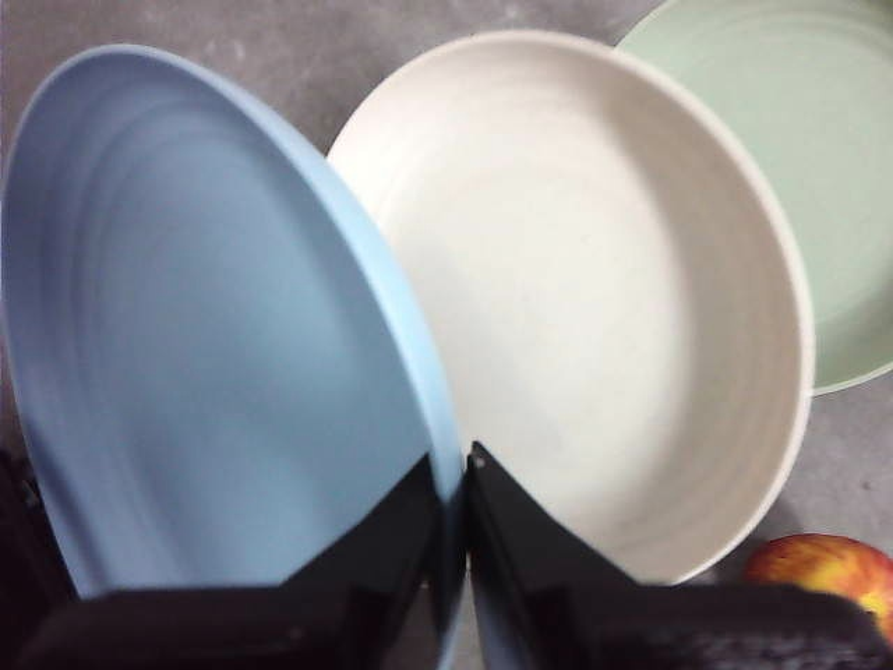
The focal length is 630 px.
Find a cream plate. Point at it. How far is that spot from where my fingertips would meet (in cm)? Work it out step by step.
Where the fingertips would meet: at (456, 463), depth ≈ 13.3 cm
Cream plate: at (599, 278), depth ≈ 22.8 cm
Ahead = object depth - fingertip depth = 22.8 - 13.3 = 9.5 cm
Right of the fingertips ≈ 5.1 cm
Down from the fingertips ≈ -4.8 cm
Total distance = √(ahead² + right² + down²) = √(9.5² + 5.1² + (-4.8)²) = 11.8 cm
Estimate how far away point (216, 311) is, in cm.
18.0
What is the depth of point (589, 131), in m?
0.213
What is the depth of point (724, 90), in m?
0.323
